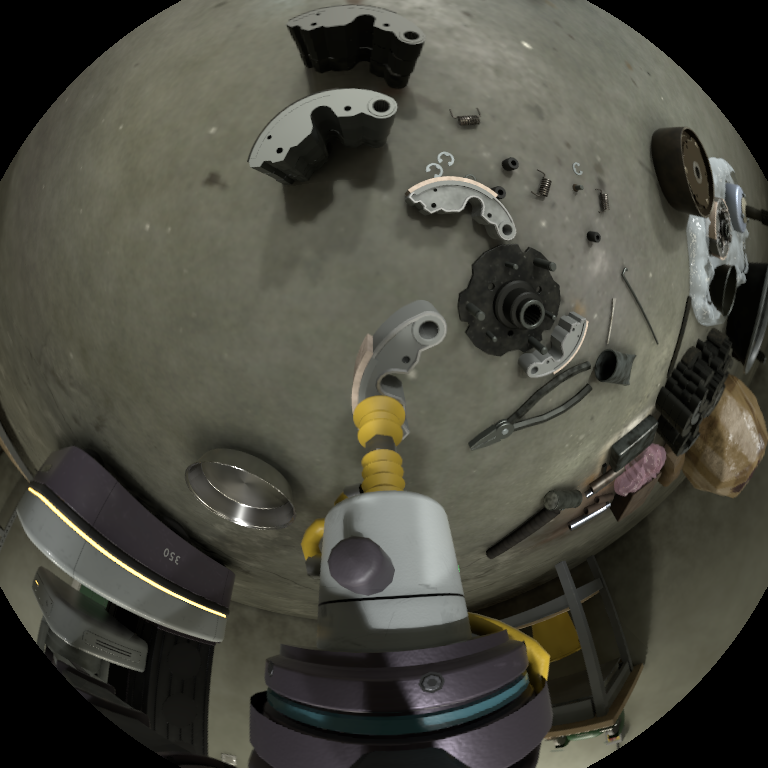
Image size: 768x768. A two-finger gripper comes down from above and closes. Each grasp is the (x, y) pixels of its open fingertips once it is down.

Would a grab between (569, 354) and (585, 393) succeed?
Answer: No

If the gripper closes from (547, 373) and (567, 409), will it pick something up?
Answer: Yes

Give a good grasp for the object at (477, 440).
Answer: [[532, 378], [543, 426]]

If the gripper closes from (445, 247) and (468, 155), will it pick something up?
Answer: Yes

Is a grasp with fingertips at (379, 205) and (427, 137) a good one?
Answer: No

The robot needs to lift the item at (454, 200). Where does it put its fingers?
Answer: [[453, 230], [469, 170]]

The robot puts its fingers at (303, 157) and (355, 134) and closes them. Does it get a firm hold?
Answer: No

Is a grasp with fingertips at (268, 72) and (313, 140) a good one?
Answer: No

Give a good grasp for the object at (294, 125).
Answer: [[313, 88], [336, 186]]

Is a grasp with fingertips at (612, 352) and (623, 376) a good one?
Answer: No

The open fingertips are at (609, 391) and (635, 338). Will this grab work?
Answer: Yes

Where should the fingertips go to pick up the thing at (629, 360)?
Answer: [[608, 385], [628, 343]]

